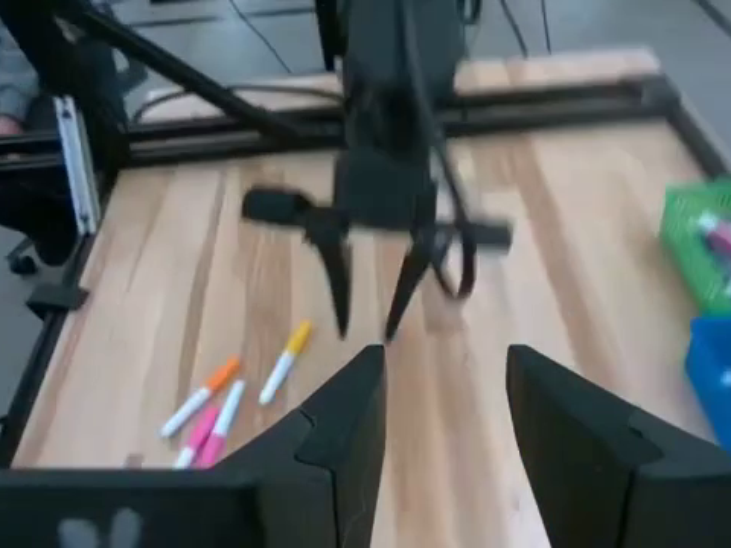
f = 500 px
Along the gripper's pointing direction, how far is the fingertip plane from the yellow-capped marker seen at (297,341) in m? Return JSON. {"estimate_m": 0.318}
Do I correct left or right to get aligned with the yellow-capped marker seen at (297,341)? Return JSON. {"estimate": "left"}
